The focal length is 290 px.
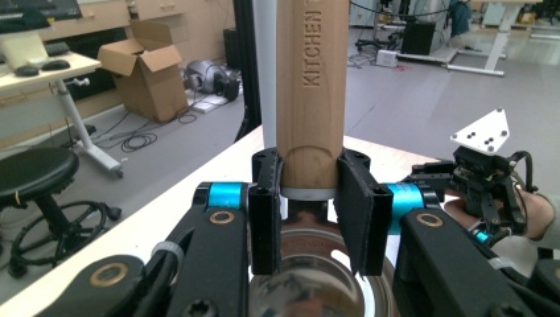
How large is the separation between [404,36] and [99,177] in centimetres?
322.0

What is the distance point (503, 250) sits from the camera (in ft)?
1.335

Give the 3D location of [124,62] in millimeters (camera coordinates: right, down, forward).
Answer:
(-1058, -653, 1940)

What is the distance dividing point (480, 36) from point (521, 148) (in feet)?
9.408

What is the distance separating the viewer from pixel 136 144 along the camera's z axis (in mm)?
1918

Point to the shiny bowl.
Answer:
(311, 278)

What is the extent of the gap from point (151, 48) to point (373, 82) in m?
1.946

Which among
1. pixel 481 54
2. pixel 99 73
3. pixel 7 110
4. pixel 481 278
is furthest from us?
pixel 481 54

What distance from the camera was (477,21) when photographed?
13.500 ft

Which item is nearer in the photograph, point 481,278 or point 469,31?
point 481,278

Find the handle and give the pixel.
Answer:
[311, 85]

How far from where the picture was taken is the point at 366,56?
11.382ft

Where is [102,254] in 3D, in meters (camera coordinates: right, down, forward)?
(-0.276, 0.149, 0.442)

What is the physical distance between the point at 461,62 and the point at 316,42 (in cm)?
372.7

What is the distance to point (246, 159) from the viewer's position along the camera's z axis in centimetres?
64.0

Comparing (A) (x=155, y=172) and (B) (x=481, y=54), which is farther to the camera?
(B) (x=481, y=54)

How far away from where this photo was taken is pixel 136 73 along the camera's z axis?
199.2cm

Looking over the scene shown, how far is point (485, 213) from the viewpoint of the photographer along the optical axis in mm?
323

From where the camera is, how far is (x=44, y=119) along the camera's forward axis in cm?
163.1
